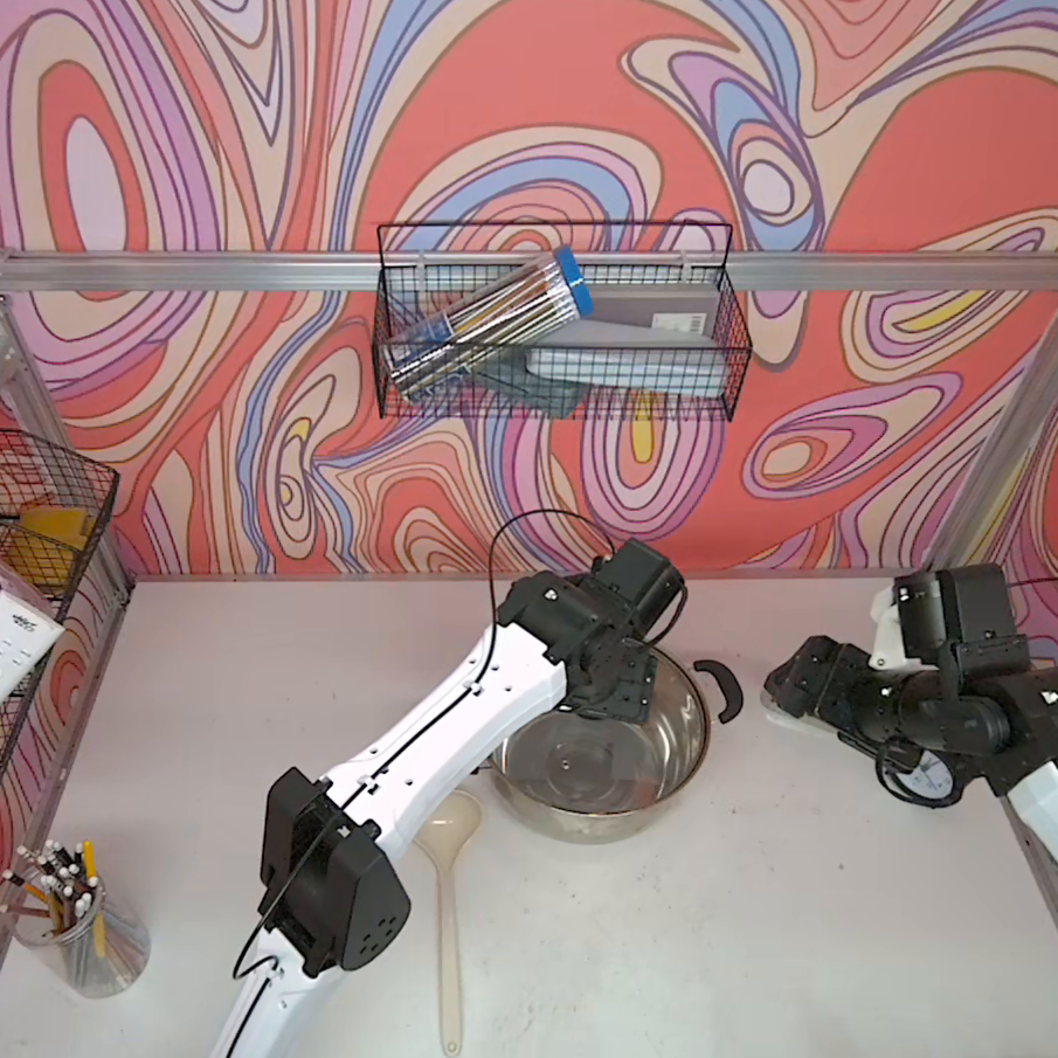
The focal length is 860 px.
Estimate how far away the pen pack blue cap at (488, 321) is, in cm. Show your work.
Opposite edges: (390, 367), (587, 275)
Actual span ≈ 20.2 cm
Span in the image = √((587 − 390)² + (367 − 275)²) = 217 px
Distance = focal length × actual span ÷ span in the image = 860 × 20.2 ÷ 217 = 80.1 cm
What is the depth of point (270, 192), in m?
0.872
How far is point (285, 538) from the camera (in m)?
1.218
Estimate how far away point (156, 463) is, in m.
1.118
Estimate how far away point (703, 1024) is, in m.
0.843
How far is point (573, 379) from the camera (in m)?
0.822
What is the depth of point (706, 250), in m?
0.921
